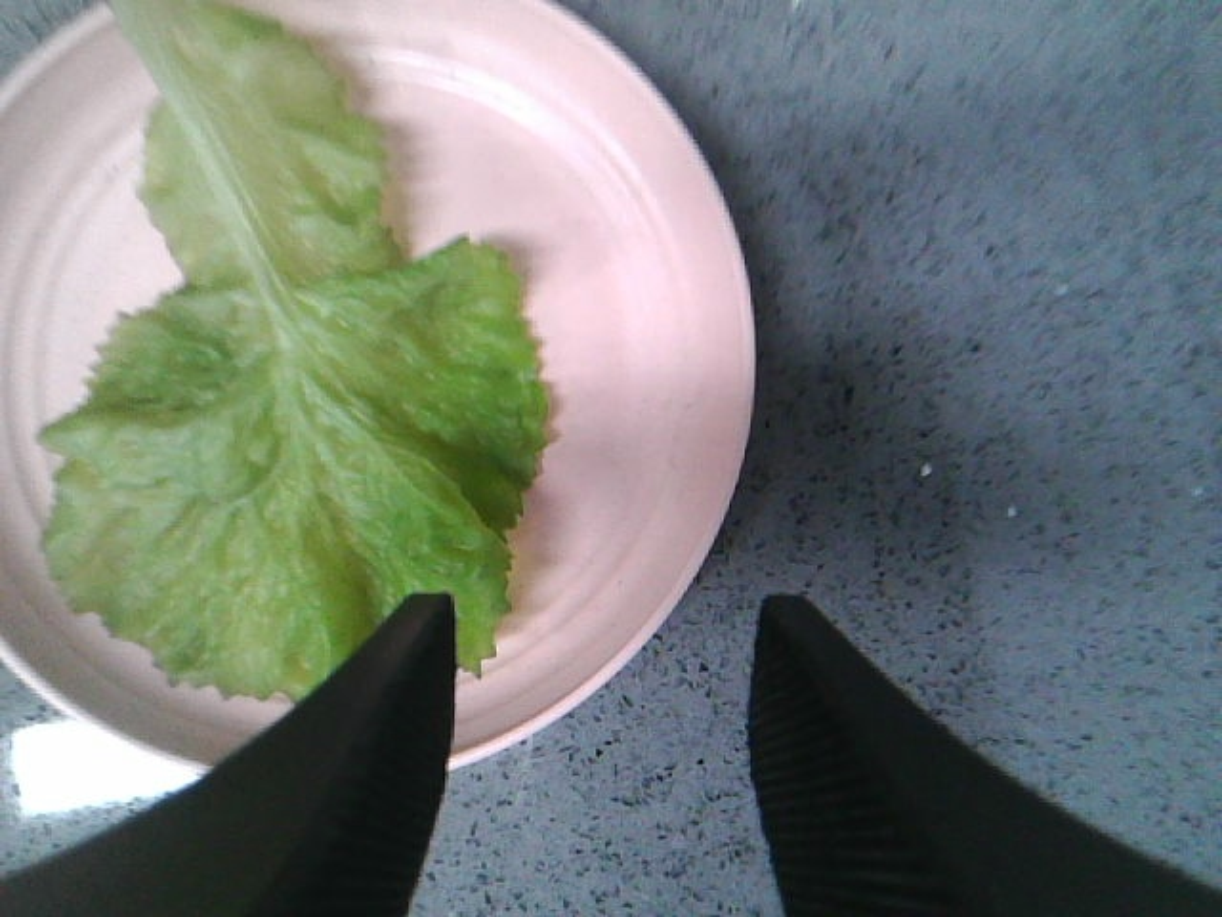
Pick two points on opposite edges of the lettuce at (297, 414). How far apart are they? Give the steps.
True size ≈ 14.2 cm
Opposite edges: (251, 695), (347, 110)
Apparent size = sqrt((347 - 251)^2 + (695 - 110)^2) = 593 px
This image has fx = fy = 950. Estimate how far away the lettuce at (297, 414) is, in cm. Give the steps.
Depth = focal length * true size / apparent size = 950 * 14.2 / 593 = 22.7 cm
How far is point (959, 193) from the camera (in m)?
0.254
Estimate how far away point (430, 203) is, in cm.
24.6
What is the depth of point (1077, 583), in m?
0.248
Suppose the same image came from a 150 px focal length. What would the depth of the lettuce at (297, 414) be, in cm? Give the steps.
Depth = focal length * true size / apparent size = 150 * 14.2 / 593 = 3.6 cm
